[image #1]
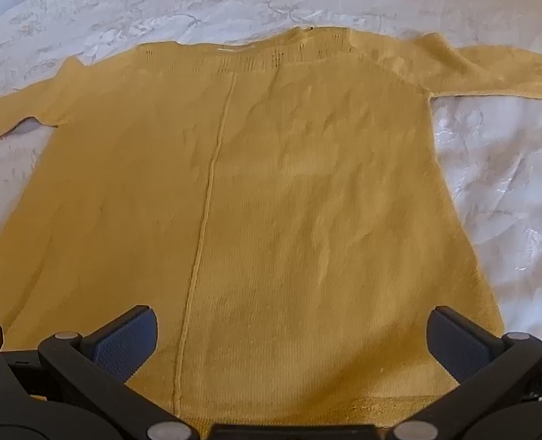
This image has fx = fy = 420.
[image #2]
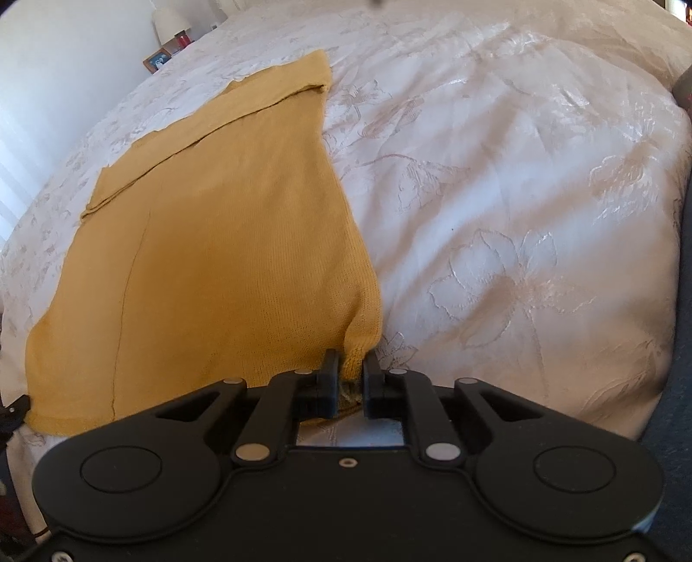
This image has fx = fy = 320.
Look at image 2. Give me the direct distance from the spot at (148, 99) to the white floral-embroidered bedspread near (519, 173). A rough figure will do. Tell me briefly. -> 928 mm or so.
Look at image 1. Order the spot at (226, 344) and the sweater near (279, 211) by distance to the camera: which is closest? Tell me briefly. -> The spot at (226, 344) is closer.
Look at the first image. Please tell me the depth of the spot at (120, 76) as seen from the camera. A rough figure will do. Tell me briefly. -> About 488 mm.
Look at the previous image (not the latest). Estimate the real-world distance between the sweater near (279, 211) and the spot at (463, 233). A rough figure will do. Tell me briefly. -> approx 134 mm
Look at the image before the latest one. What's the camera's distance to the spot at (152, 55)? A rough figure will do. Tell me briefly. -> Depth: 520 mm.
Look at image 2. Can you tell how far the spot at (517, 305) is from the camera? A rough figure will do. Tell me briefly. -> The spot at (517, 305) sits about 130 mm away.
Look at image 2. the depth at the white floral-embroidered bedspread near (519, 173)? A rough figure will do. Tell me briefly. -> Its depth is about 161 mm.
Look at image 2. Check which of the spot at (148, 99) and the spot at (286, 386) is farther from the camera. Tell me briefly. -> It would be the spot at (148, 99).
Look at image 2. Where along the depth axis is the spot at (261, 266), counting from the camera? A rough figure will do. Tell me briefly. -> About 190 mm from the camera.
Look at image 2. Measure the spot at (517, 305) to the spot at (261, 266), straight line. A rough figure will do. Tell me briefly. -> I'd say 143 mm.
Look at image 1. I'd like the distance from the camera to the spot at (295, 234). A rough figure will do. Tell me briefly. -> Depth: 290 mm.
